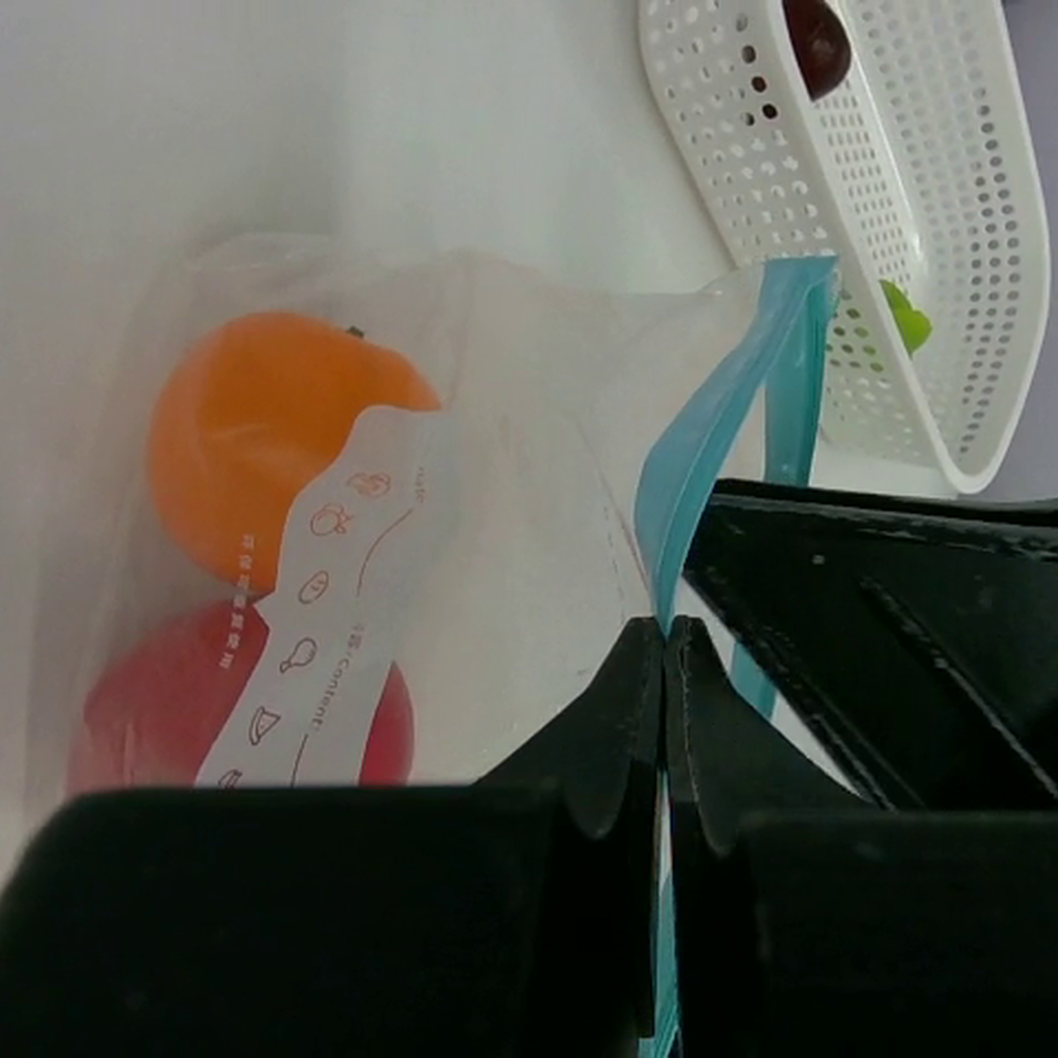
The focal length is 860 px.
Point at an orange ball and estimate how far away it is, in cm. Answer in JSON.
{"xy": [258, 408], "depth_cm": 21.7}
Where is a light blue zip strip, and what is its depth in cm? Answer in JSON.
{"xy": [724, 406], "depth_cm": 15.3}
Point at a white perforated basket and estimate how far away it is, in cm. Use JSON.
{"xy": [900, 175], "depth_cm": 57.6}
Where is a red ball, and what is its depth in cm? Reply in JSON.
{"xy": [159, 706], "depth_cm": 22.8}
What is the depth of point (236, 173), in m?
0.253
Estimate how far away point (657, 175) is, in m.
0.398
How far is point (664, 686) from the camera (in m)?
0.111
